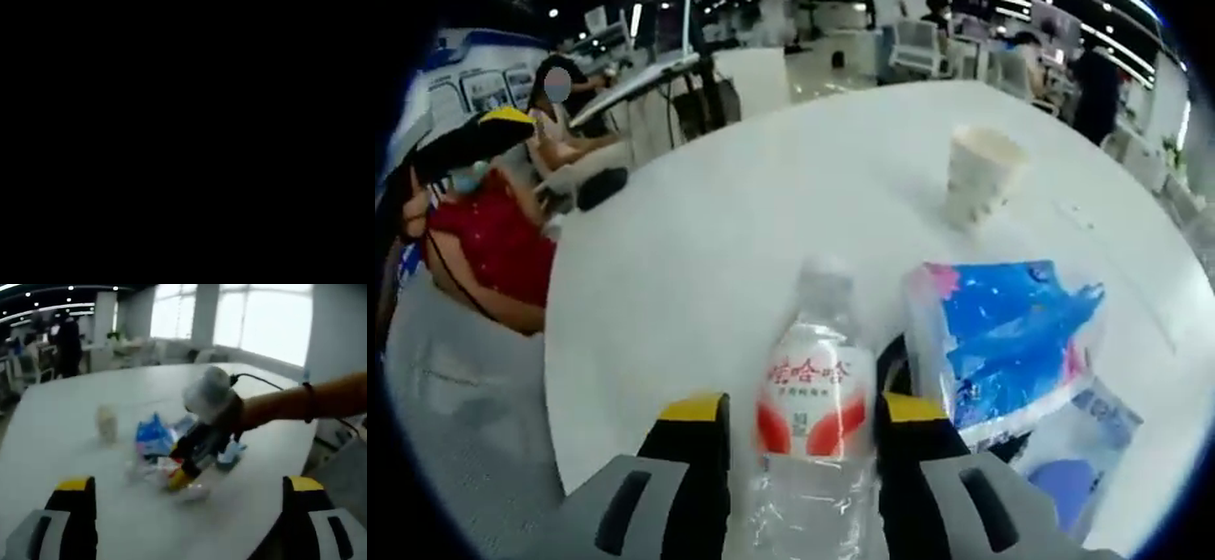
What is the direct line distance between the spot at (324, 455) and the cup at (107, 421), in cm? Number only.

238.1

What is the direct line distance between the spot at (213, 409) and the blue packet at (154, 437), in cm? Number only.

18.3

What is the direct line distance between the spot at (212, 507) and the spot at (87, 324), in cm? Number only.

624.0

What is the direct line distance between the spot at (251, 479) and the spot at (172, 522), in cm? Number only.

20.2

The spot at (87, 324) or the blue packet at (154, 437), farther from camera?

spot at (87, 324)

